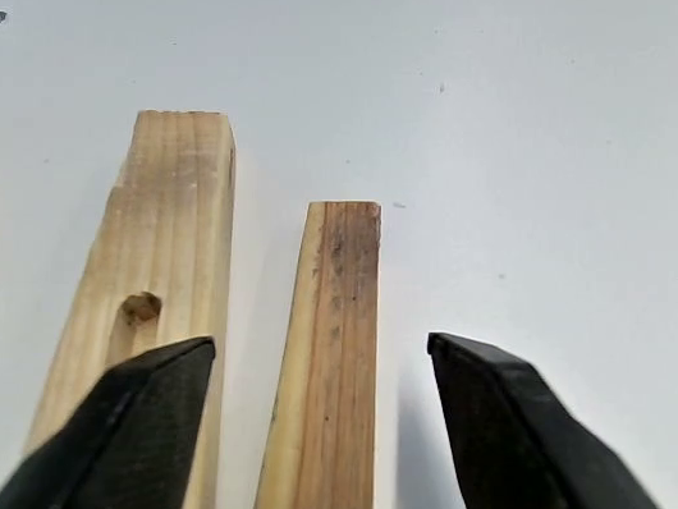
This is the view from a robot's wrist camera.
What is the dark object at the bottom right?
A black gripper finger

Q: distance between pixel <527, 251> and pixel <60, 215> in centimetres? Digits only.
18.8

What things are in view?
Two wooden pieces and two black gripper fingers are in view, over a pale surface.

What's the distance between pixel <288, 335> and the loose crossbar near <337, 284> in centimetres? Digits only.
2.2

Pixel <527, 251> and pixel <60, 215>: how much farther off is the second one in centimetres? Digits only.
2.5

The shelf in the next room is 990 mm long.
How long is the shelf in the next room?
The shelf in the next room is 990 mm long.

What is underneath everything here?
A pale, smooth surface

